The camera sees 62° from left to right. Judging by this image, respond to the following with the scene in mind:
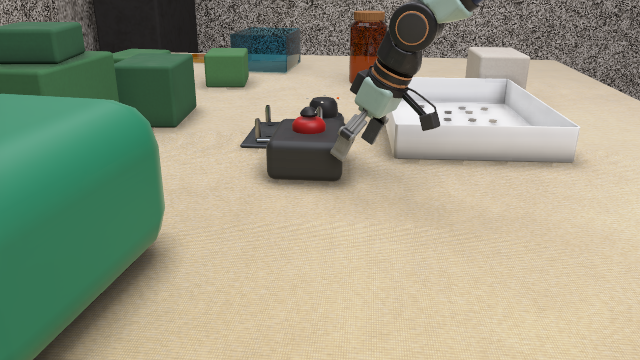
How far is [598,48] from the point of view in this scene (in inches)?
124.61

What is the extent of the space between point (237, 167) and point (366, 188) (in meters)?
0.247

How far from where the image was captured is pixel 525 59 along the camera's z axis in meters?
1.402

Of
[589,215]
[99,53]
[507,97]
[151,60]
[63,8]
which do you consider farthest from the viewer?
[63,8]

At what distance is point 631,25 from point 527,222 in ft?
9.673

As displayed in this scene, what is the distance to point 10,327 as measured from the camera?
406 mm

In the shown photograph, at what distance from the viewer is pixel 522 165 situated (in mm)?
991

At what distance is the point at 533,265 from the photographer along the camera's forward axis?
65.2cm

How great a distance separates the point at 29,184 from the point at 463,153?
768 millimetres

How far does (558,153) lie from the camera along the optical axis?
99.7 centimetres

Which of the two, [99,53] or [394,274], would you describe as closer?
[394,274]

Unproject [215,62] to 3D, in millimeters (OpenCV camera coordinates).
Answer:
(-313, -352, 1599)

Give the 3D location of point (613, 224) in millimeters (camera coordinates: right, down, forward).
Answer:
(419, 63, 760)

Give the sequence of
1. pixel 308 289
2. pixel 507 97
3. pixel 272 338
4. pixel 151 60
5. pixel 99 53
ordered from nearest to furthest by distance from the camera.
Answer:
1. pixel 272 338
2. pixel 308 289
3. pixel 99 53
4. pixel 151 60
5. pixel 507 97

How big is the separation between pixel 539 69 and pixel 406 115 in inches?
36.56

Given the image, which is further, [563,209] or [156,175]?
[563,209]

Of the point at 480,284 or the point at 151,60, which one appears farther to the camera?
the point at 151,60

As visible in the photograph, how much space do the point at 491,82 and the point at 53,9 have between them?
1.994 metres

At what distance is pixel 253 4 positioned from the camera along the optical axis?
3249 millimetres

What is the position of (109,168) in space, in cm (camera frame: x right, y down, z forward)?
(-20.7, -1.1, 52.5)

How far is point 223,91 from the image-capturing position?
5.187 ft

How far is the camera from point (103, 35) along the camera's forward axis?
2.692 m

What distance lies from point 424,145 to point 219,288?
54.2 cm
